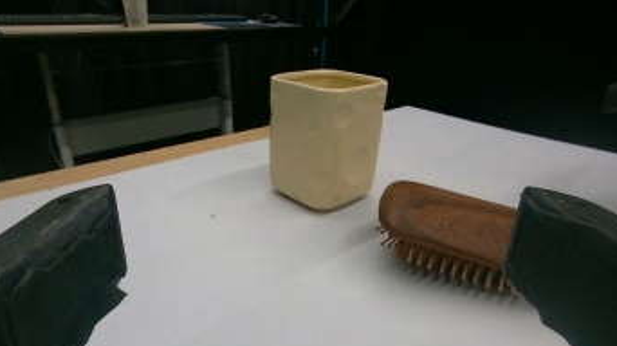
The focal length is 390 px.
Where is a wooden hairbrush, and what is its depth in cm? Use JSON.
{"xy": [448, 227], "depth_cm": 25.0}
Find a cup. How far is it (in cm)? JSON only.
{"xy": [327, 101], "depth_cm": 30.1}
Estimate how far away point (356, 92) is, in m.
0.308
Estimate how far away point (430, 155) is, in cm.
50.2
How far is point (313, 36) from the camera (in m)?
1.390
